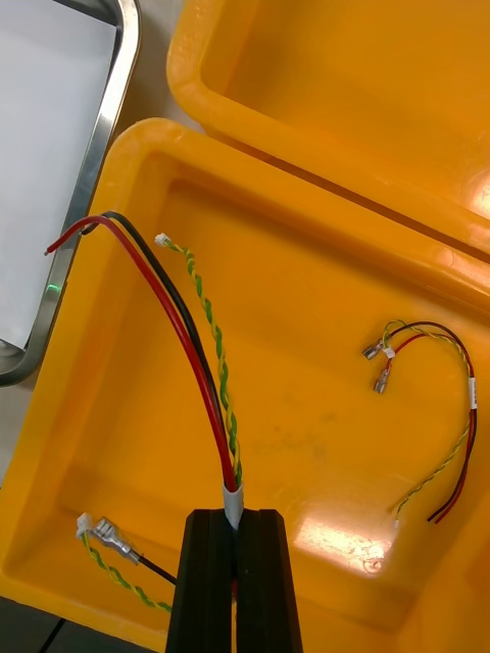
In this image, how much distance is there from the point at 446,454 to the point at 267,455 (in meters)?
0.13

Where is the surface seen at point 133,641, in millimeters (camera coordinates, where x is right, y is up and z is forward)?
(-68, -207, 261)

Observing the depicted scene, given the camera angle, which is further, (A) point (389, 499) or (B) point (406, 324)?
(A) point (389, 499)

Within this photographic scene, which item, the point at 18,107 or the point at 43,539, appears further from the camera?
the point at 43,539

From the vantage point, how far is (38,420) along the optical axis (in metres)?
0.23

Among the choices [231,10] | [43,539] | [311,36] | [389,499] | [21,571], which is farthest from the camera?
[389,499]

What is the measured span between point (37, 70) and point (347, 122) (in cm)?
19.1

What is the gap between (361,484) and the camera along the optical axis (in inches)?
11.86

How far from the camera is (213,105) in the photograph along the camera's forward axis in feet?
0.61

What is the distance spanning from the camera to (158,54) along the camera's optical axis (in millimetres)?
241

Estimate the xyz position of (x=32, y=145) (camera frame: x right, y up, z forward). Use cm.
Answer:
(-12.8, 11.4, 25.1)

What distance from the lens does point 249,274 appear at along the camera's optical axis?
0.879 ft

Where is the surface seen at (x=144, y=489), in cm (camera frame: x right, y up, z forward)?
(-7.1, -12.6, 30.9)

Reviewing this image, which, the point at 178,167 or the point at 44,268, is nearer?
the point at 178,167

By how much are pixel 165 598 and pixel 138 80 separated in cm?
35.1

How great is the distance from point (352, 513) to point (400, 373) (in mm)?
117

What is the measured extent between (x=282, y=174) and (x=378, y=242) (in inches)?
2.27

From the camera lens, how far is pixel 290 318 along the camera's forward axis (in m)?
0.27

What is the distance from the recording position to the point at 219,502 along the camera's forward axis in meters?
0.31

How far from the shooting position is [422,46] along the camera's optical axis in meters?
0.23

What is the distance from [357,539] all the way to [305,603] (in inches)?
2.88

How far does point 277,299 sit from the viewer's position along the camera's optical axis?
27.1 centimetres

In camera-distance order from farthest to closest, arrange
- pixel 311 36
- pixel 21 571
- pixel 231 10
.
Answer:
pixel 21 571
pixel 311 36
pixel 231 10
